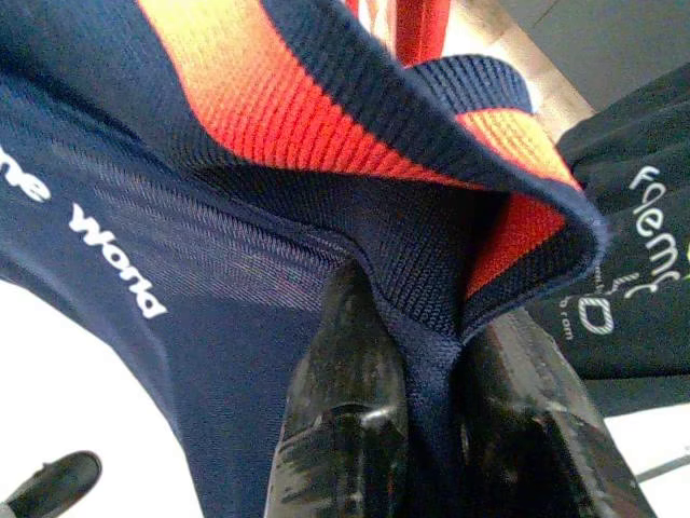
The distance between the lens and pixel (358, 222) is 0.074 m.
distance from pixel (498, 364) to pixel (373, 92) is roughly 0.041 m
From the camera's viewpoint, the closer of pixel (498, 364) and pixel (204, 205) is pixel (498, 364).
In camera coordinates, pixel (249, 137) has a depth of 0.067 m.
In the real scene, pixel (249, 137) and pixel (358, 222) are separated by 0.023 m, point to point.
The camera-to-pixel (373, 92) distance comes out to 0.055 m.
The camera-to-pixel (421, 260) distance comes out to 0.063 m.
